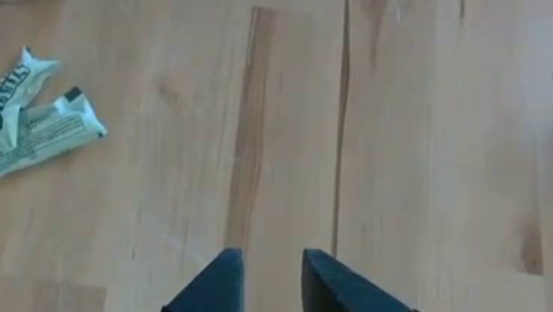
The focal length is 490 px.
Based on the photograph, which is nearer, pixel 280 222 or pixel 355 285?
pixel 355 285

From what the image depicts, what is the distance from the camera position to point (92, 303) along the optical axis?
0.18m

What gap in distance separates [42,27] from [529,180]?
8.89 inches

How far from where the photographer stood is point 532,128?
0.740 feet

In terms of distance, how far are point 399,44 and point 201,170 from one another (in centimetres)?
10.9

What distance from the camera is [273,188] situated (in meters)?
0.20

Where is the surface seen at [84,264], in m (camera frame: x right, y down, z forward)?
(-0.076, 0.043, 0.185)

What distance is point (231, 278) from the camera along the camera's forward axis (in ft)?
0.29

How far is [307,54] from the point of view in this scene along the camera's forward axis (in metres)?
0.23

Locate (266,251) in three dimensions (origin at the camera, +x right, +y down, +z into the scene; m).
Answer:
(-0.004, 0.038, 0.194)

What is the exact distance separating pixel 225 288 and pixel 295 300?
11.2 cm

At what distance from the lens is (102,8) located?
0.23 metres

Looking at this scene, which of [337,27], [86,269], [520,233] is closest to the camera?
[86,269]

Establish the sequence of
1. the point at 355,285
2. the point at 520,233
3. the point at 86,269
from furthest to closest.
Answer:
the point at 520,233 → the point at 86,269 → the point at 355,285

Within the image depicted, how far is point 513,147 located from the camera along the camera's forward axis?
0.726ft

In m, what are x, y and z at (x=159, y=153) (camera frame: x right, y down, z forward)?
(-0.050, -0.001, 0.204)

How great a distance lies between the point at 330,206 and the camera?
0.20 metres

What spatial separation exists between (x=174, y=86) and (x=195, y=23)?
0.03m

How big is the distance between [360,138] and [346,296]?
5.46 inches

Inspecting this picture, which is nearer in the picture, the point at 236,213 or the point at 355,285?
the point at 355,285

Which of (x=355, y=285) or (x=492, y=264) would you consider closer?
(x=355, y=285)

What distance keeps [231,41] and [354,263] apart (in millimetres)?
112

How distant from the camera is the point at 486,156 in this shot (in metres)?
0.22
